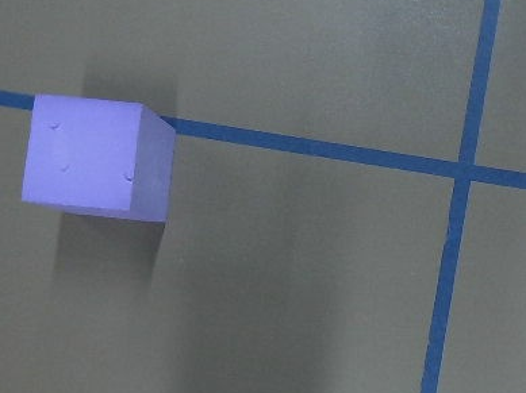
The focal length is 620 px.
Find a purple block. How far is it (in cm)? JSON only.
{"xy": [100, 154], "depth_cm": 34.0}
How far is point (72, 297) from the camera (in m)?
0.395
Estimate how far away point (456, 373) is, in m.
0.385
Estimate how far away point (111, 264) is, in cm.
39.6
